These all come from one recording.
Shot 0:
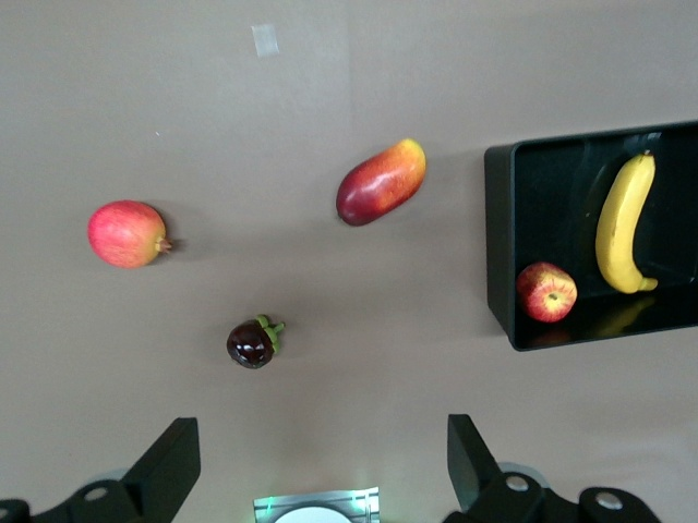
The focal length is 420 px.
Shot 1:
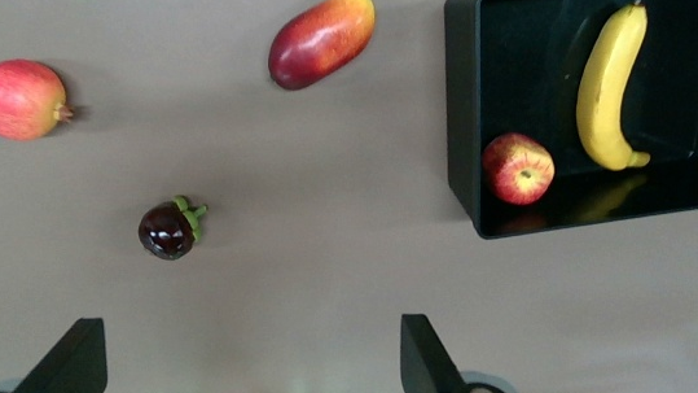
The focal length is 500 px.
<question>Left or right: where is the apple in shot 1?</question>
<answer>right</answer>
